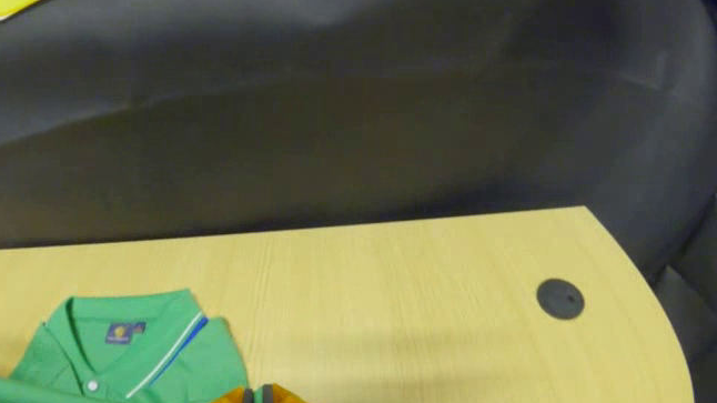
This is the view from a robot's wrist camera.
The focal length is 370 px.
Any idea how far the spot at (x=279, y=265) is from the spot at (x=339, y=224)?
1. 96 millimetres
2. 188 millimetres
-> 1
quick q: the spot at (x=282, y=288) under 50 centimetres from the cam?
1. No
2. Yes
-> 2
